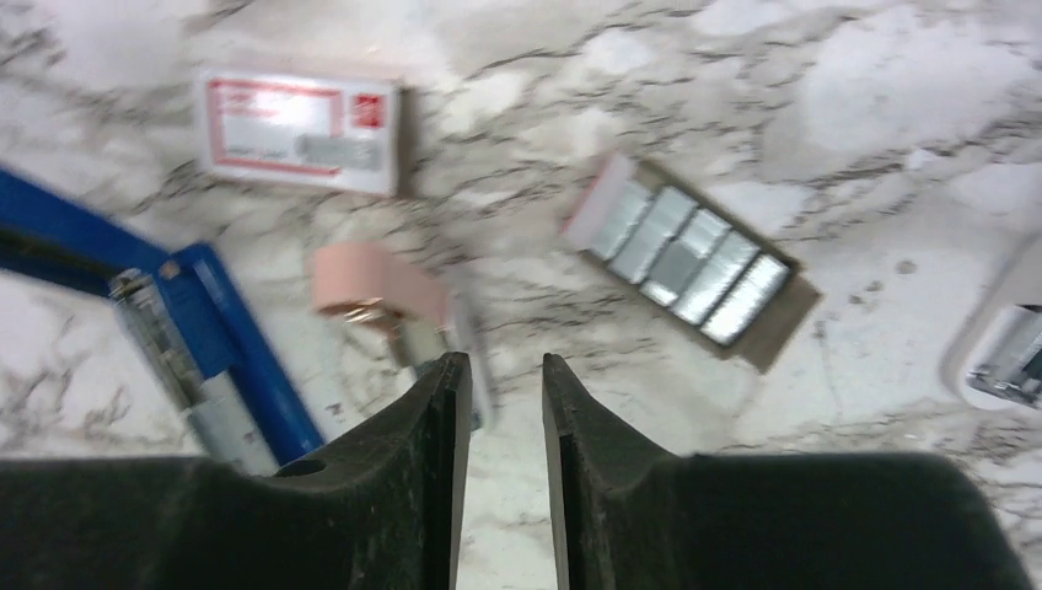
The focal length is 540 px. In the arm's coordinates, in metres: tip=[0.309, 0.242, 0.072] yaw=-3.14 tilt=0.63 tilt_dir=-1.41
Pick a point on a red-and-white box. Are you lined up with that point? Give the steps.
Red-and-white box: at (299, 132)
Going straight down, the gripper lands at: (527, 310)
Offset right in the image ≈ -0.073 m
Offset up in the image ≈ 0.065 m
Image right, in the arm's axes = (cos(yaw), sin(yaw)) = (cos(-3.14), sin(-3.14)) = (-1.000, -0.002)
Image up, in the arm's axes = (-sin(yaw), cos(yaw)) = (0.002, -1.000)
Move = offset right · image right + offset up · image up = -0.073 · (-1.000, -0.002) + 0.065 · (0.002, -1.000) = (0.073, -0.065) m
Target = tip + move = (0.309, 0.242) + (0.073, -0.065) = (0.382, 0.177) m
Length of the move = √(0.073² + (-0.065)²) = 0.098 m
Lined up (within 0.02 m)? 0.098 ≥ 0.02, so no
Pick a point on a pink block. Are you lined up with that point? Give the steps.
Pink block: at (374, 282)
Going straight down, the gripper lands at: (527, 310)
Offset right in the image ≈ -0.030 m
Offset up in the image ≈ 0.026 m
Image right, in the arm's axes = (cos(yaw), sin(yaw)) = (cos(-3.14), sin(-3.14)) = (-1.000, -0.002)
Image up, in the arm's axes = (-sin(yaw), cos(yaw)) = (0.002, -1.000)
Move = offset right · image right + offset up · image up = -0.030 · (-1.000, -0.002) + 0.026 · (0.002, -1.000) = (0.030, -0.026) m
Target = tip + move = (0.309, 0.242) + (0.030, -0.026) = (0.339, 0.216) m
Length of the move = √(0.030² + (-0.026)²) = 0.040 m
Lined up (within 0.02 m)? 0.040 ≥ 0.02, so no
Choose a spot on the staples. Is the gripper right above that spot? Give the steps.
Staples: at (688, 256)
Going straight down, the gripper lands at: (527, 310)
Offset right in the image ≈ 0.057 m
Offset up in the image ≈ 0.023 m
Image right, in the arm's axes = (cos(yaw), sin(yaw)) = (cos(-3.14), sin(-3.14)) = (-1.000, -0.002)
Image up, in the arm's axes = (-sin(yaw), cos(yaw)) = (0.002, -1.000)
Move = offset right · image right + offset up · image up = 0.057 · (-1.000, -0.002) + 0.023 · (0.002, -1.000) = (-0.057, -0.023) m
Target = tip + move = (0.309, 0.242) + (-0.057, -0.023) = (0.252, 0.219) m
Length of the move = √((-0.057)² + (-0.023)²) = 0.061 m
Lined up (within 0.02 m)? 0.061 ≥ 0.02, so no
